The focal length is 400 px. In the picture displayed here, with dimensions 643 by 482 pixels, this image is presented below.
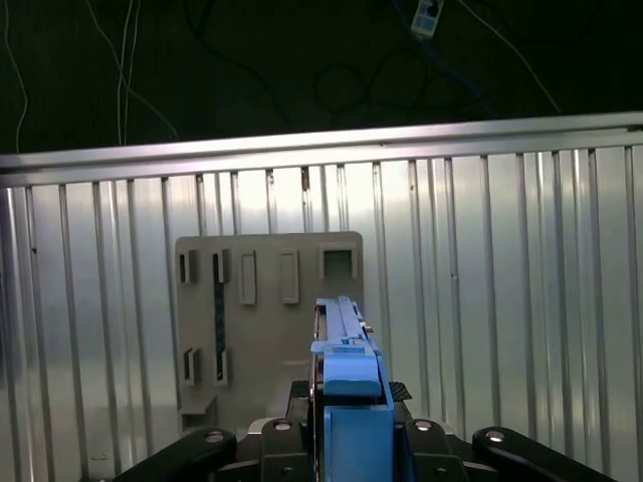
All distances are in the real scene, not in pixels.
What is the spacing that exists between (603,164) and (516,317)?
0.196 meters

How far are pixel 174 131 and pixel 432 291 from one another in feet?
3.668

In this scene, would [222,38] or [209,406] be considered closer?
[209,406]

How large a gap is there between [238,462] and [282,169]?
0.374 meters

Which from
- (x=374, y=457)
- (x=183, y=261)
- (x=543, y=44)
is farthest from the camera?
(x=543, y=44)

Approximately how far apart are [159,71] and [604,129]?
1273 millimetres

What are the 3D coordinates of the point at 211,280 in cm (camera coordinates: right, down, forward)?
(-12.0, 3.7, 44.0)

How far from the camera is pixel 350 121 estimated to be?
1264 millimetres

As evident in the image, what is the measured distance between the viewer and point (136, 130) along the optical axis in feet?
4.243

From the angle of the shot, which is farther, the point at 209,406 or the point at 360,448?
the point at 209,406

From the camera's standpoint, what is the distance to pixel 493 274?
1.455 feet

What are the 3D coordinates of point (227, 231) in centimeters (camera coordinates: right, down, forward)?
(-10.4, -1.7, 44.8)

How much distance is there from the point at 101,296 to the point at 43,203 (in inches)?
4.99

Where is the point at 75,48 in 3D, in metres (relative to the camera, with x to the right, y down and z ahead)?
(-0.806, -0.656, 1.300)

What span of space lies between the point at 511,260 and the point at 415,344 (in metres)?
0.143

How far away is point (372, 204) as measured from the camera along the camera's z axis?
0.445 m

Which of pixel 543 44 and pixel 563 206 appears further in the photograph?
pixel 543 44

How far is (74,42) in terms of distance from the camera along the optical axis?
130.0cm

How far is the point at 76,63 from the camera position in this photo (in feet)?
4.267

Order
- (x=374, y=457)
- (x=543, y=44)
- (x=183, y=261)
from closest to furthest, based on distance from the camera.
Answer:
1. (x=374, y=457)
2. (x=183, y=261)
3. (x=543, y=44)

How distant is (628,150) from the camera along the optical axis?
440 millimetres

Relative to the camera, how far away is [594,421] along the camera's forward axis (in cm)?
44.3

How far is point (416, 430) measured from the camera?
0.110m
